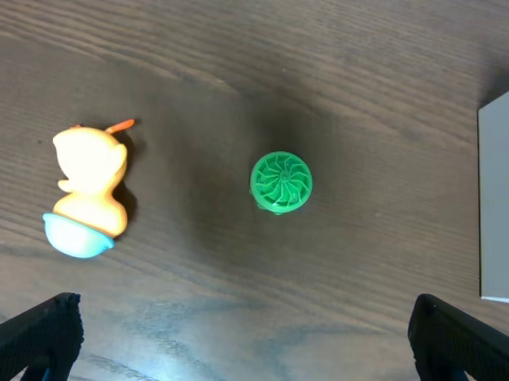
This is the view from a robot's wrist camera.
Q: which direction does the yellow toy at x=86, y=220 have to move sideways to be centered in the pic? Format: JSON
A: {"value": "right"}
Q: Keeping the green round toy at x=282, y=184 where it is, which way must the yellow toy at x=86, y=220 be moved to reach it, right or left? Format: JSON
A: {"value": "right"}
